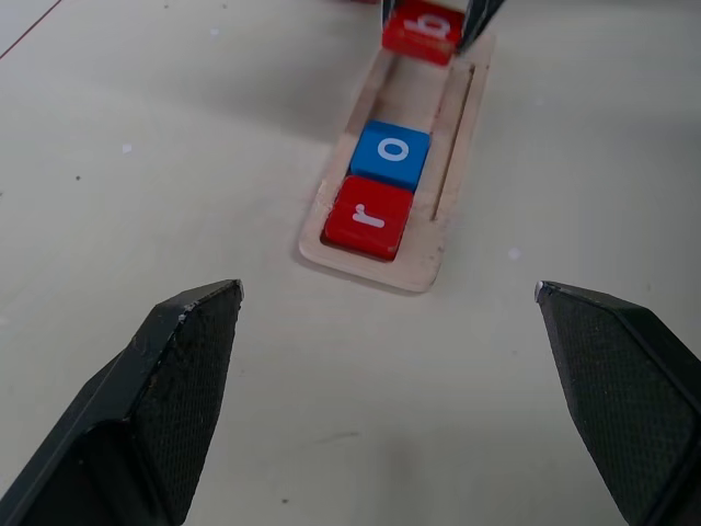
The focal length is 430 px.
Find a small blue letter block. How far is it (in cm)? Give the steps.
Pixel: (390, 153)
Endpoints: (358, 144), (423, 163)
Span in the image = √((423 - 358)² + (163 - 144)²) = 68 px
Actual span ≈ 3.1 cm
Distance = focal length × actual span / span in the image = 430 × 3.1 / 68 = 19.6 cm
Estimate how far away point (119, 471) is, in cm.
5.8
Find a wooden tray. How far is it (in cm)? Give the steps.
Pixel: (408, 92)
Endpoints: (343, 132), (465, 167)
Span in the image = √((465 - 343)² + (167 - 132)²) = 127 px
Actual span ≈ 6.0 cm
Distance = focal length × actual span / span in the image = 430 × 6.0 / 127 = 20.3 cm
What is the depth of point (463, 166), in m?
0.200
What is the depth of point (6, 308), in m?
0.164
